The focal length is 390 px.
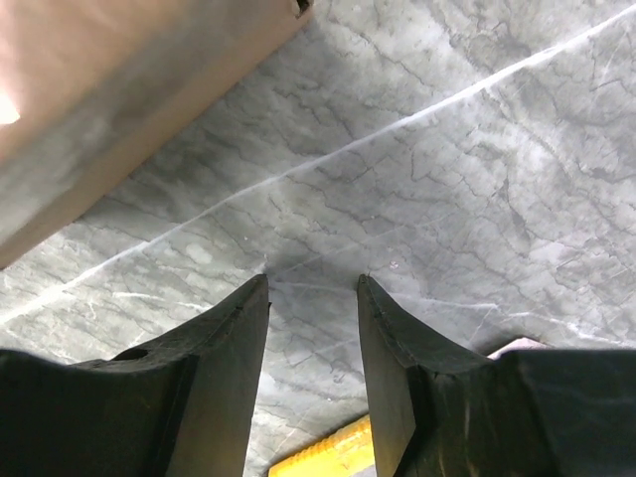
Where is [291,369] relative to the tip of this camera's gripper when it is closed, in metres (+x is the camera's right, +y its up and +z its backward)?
(-0.009, -0.039, -0.020)

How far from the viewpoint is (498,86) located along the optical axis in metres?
0.123

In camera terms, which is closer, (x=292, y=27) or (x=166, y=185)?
(x=292, y=27)

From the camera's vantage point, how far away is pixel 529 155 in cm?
13.2

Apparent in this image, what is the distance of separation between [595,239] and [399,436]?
123 millimetres

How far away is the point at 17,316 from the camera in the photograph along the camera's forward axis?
0.157m

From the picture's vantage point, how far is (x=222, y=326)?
94mm

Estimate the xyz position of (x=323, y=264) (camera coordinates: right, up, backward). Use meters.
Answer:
(-0.001, -0.011, -0.149)

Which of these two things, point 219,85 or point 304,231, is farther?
point 304,231

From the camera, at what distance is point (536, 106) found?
0.126m

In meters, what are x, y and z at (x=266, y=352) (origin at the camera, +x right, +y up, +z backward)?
(-0.025, -0.049, -0.165)

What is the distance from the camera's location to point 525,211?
0.461 ft

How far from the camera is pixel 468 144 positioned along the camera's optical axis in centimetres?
13.0

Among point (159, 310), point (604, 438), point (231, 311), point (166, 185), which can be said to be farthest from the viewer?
point (159, 310)

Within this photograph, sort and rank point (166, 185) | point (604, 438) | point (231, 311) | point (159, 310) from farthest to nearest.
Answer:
point (159, 310) → point (166, 185) → point (231, 311) → point (604, 438)

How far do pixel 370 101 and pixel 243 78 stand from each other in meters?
0.040

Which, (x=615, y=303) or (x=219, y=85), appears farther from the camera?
(x=615, y=303)

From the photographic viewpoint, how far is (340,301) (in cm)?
15.5

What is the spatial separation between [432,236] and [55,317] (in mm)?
154

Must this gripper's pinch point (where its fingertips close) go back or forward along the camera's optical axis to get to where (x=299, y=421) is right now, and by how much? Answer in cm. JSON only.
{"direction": "forward", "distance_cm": 3.4}

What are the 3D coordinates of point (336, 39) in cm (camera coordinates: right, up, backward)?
(0.3, 5.9, -11.7)

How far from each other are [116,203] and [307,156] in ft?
0.229

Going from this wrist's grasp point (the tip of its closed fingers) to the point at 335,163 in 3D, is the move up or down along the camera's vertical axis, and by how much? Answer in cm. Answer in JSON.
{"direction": "up", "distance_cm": 4.3}

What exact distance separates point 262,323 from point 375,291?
0.040 m

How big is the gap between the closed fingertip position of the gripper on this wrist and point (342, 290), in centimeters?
1.3

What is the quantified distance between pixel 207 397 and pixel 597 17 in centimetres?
14.7

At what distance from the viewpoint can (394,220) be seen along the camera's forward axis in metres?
0.141
